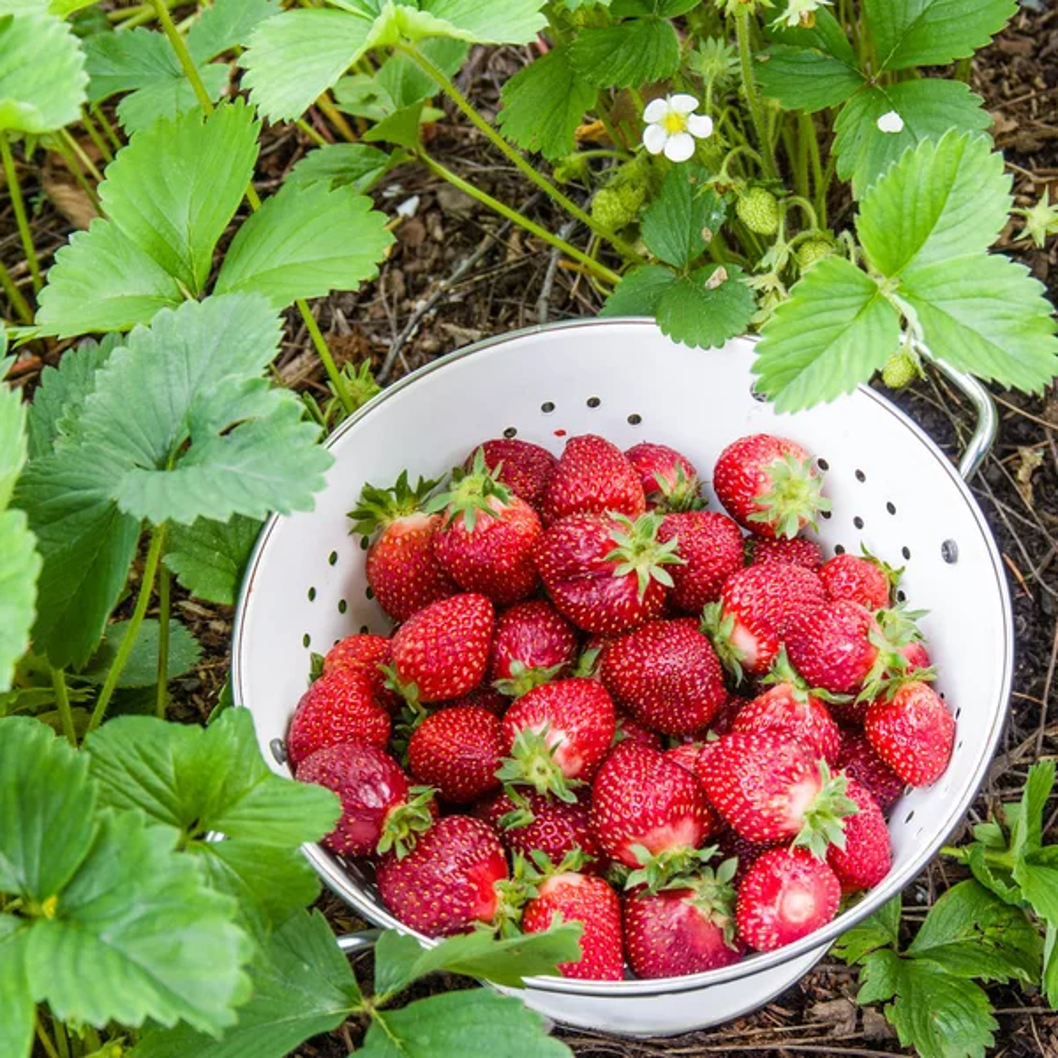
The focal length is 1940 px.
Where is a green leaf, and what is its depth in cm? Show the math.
Pixel: (201, 418)
Edges: (129, 335), (286, 510)
Span in pixels = sqrt((286 - 129)**2 + (510 - 335)**2) = 235 px
Physical span ~ 6.3 cm
Distance = focal length * physical span / span in pixels = 1940 * 6.3 / 235 = 52.0 cm
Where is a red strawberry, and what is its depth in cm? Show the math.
Pixel: (774, 790)
Edges: (702, 755), (843, 824)
Span in pixels = sqrt((843 - 702)**2 + (824 - 755)**2) = 157 px
Physical span ~ 4.6 cm
Distance = focal length * physical span / span in pixels = 1940 * 4.6 / 157 = 56.8 cm
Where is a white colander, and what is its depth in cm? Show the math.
Pixel: (699, 425)
Edges: (270, 521), (1011, 653)
Span in pixels = sqrt((1011 - 270)**2 + (653 - 521)**2) = 753 px
Physical span ~ 24.5 cm
Distance = focal length * physical span / span in pixels = 1940 * 24.5 / 753 = 63.1 cm
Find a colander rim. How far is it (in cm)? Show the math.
Pixel: (750, 961)
Edges: (247, 570), (961, 819)
Span in pixels = sqrt((961 - 247)**2 + (819 - 570)**2) = 756 px
Physical span ~ 20.5 cm
Distance = focal length * physical span / span in pixels = 1940 * 20.5 / 756 = 52.6 cm
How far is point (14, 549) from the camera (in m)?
0.456
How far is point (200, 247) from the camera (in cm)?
59.4
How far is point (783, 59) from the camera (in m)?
0.659
